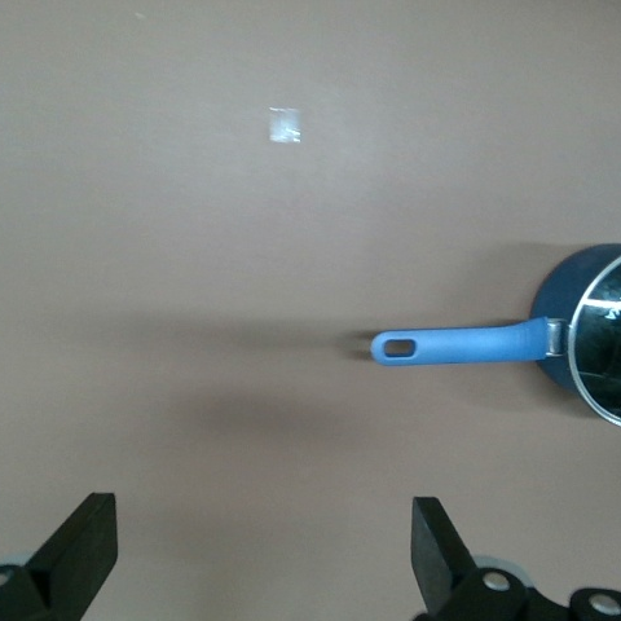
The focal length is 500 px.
Prompt: If you stood opposite the camera facing the lens, which side is the pot @ (x=617, y=329) on, right or left?
Response: Left.

Prompt: Is the left half of the image free of the part of the pot @ (x=617, y=329)?
Response: Yes.

